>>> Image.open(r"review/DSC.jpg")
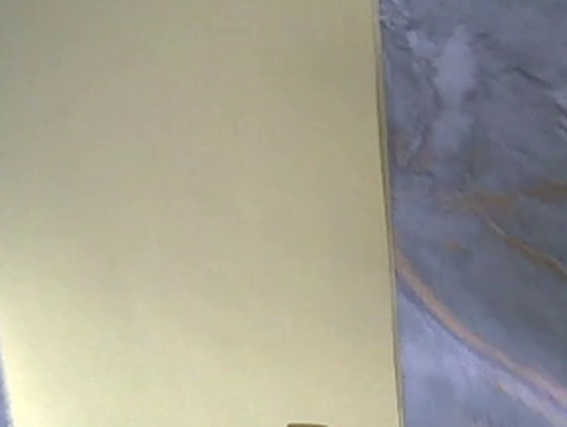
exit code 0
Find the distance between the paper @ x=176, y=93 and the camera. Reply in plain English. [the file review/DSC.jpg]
The distance between the lens and the paper @ x=176, y=93 is 13.2 centimeters.

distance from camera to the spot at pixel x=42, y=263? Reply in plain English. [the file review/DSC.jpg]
The depth at the spot at pixel x=42, y=263 is 16.5 centimeters.

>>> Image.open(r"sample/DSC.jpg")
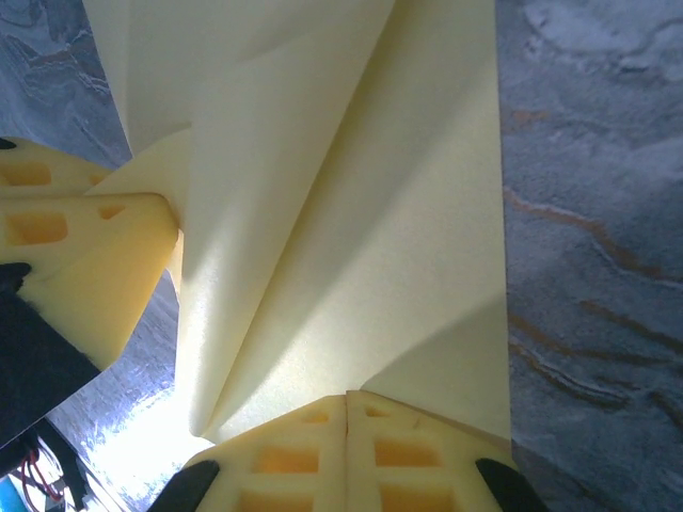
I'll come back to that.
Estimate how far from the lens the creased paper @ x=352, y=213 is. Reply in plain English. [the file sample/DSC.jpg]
The camera is separated from the creased paper @ x=352, y=213 by 7.6 centimeters.

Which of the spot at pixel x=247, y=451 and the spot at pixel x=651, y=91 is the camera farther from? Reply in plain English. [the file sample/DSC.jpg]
In terms of distance to the camera, between the spot at pixel x=247, y=451 and the spot at pixel x=651, y=91 the larger belongs to the spot at pixel x=247, y=451.

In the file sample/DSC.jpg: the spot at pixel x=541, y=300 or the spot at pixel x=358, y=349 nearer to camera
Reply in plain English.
Depth-wise, of the spot at pixel x=541, y=300 and the spot at pixel x=358, y=349, the nearer is the spot at pixel x=541, y=300.

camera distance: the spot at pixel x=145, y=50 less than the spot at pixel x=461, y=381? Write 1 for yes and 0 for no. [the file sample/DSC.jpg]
0

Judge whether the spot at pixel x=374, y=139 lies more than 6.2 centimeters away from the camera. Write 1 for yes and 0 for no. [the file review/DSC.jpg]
1

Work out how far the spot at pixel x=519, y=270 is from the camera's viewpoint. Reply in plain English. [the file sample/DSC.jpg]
In camera coordinates, the spot at pixel x=519, y=270 has a depth of 6.1 centimeters.

